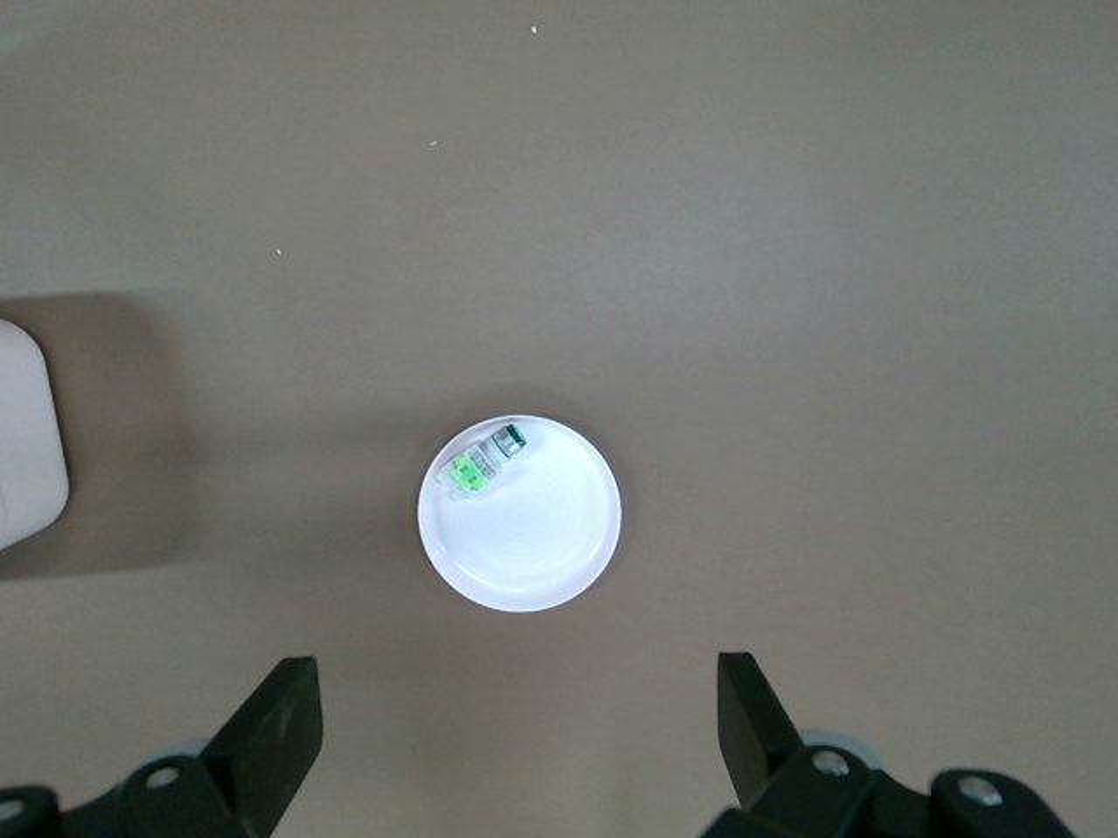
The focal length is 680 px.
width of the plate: 185 mm.
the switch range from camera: 597 mm.
